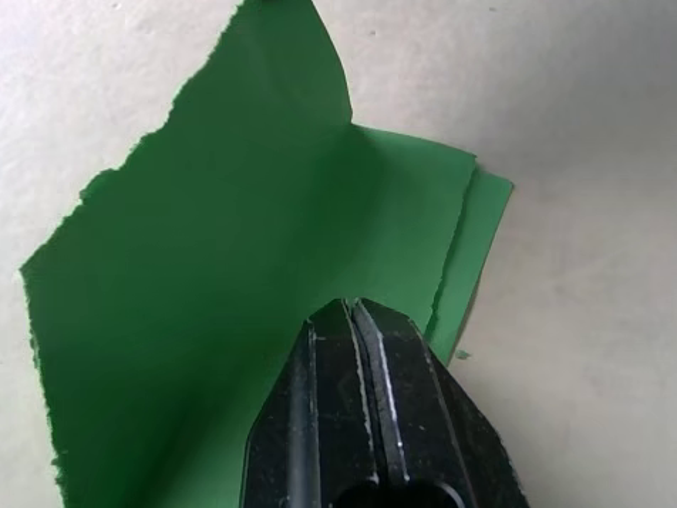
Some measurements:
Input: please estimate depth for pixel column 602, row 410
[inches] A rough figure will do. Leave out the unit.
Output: 4
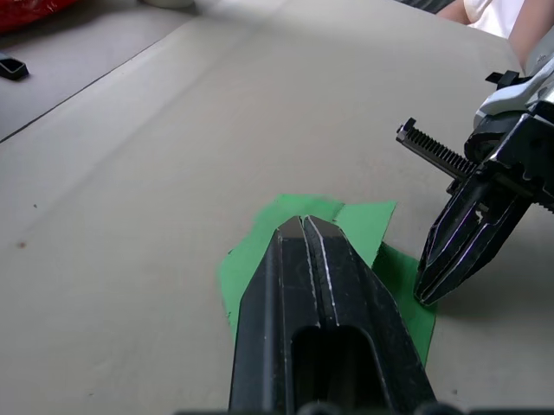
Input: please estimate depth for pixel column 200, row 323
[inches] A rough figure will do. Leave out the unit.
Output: 6
